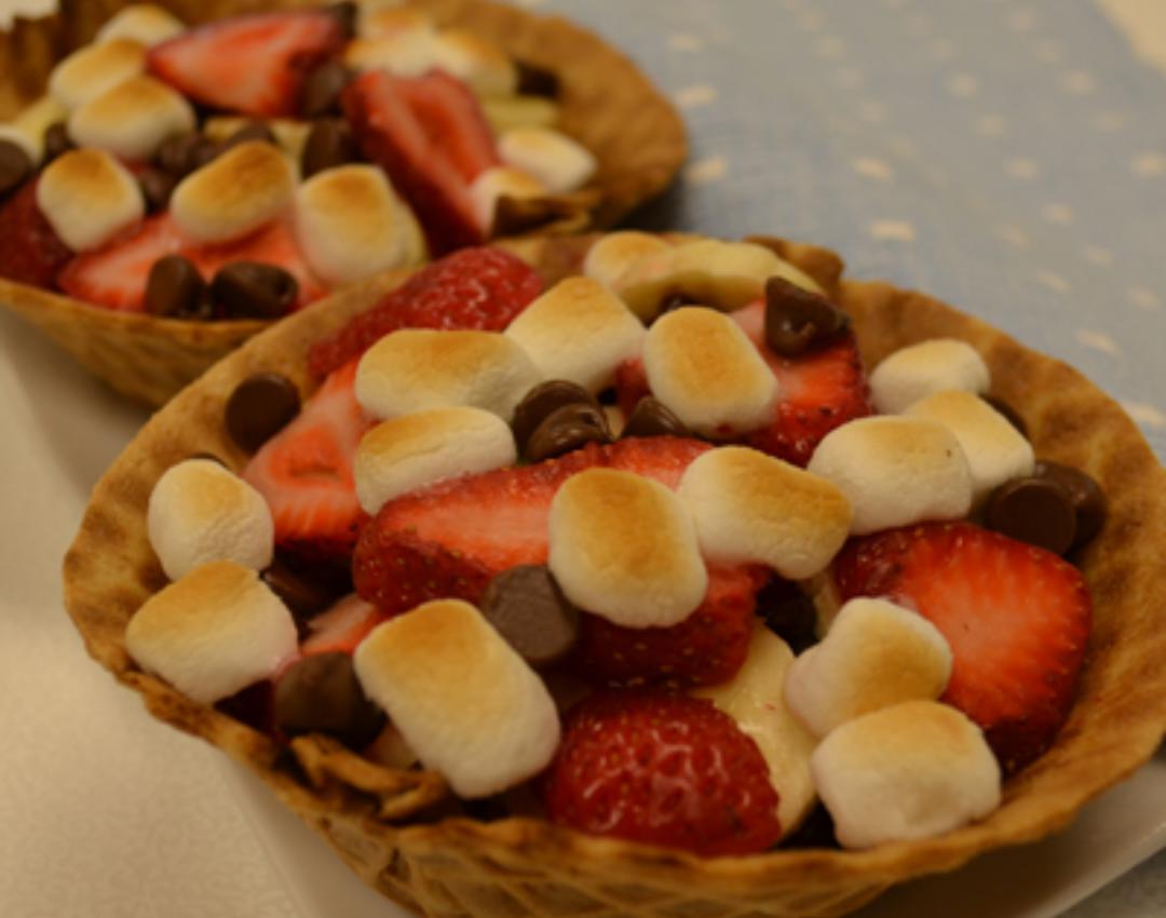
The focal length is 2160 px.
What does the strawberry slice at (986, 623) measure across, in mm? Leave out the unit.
22

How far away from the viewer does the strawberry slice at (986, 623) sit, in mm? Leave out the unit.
191

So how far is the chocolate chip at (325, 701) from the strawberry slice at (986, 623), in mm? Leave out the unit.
58

